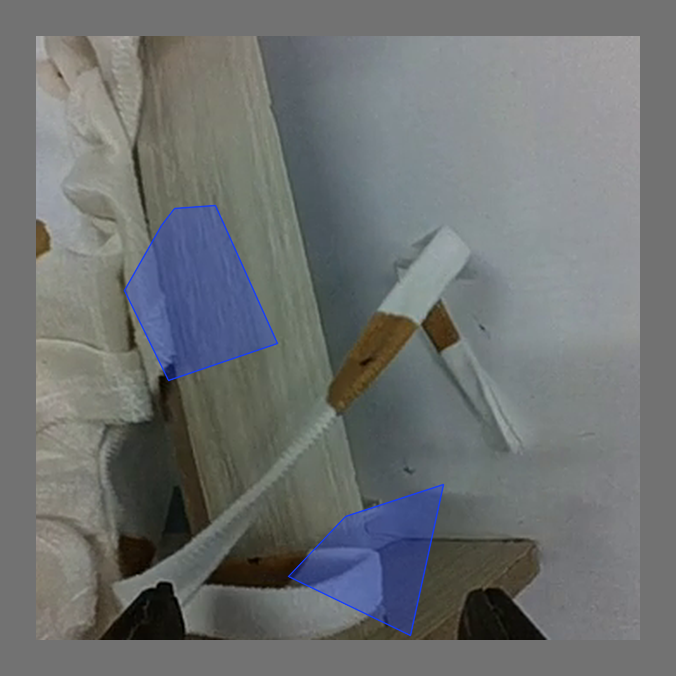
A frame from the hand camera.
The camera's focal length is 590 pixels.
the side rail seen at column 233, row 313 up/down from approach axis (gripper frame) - 2.4 cm up
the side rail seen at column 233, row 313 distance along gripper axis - 7.7 cm
